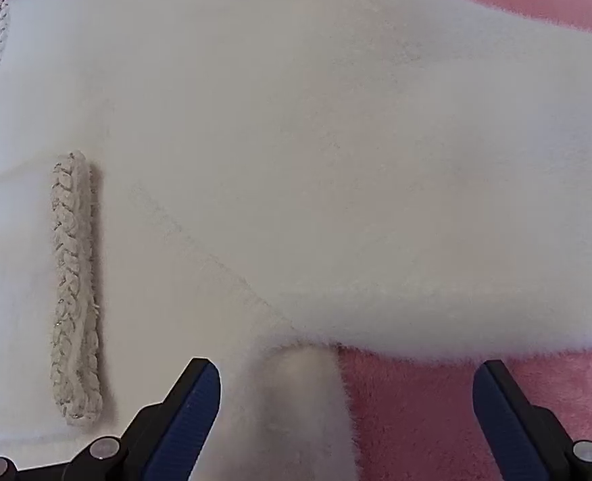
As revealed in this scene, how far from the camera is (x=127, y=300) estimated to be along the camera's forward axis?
0.567 ft

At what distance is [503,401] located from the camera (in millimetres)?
85

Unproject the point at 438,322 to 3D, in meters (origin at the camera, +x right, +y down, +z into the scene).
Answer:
(0.055, 0.032, 0.153)

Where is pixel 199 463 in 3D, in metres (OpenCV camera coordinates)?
(-0.043, 0.093, 0.154)

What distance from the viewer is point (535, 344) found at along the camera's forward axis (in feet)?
0.48

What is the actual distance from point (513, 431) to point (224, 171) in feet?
0.48

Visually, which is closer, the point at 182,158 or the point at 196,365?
the point at 196,365

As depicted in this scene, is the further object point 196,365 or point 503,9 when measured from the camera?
point 503,9

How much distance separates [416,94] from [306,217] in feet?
0.24

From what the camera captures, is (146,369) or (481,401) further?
(146,369)

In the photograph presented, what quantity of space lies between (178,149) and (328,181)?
7.1 centimetres

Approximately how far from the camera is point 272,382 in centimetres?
15.6

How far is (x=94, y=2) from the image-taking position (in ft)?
0.71

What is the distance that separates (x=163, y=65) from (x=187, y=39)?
0.02 meters

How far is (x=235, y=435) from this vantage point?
0.506ft

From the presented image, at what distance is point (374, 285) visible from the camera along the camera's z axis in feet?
0.52

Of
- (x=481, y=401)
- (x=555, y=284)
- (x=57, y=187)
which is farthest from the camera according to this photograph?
(x=57, y=187)

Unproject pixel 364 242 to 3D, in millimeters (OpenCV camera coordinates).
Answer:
(27, 1, 161)

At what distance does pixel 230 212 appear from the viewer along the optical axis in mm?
173

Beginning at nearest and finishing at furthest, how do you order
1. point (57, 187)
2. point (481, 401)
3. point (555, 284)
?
1. point (481, 401)
2. point (555, 284)
3. point (57, 187)

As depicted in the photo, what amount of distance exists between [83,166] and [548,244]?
22.1 centimetres

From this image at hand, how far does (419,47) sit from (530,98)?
5.8 centimetres

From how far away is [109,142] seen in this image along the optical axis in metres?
0.19
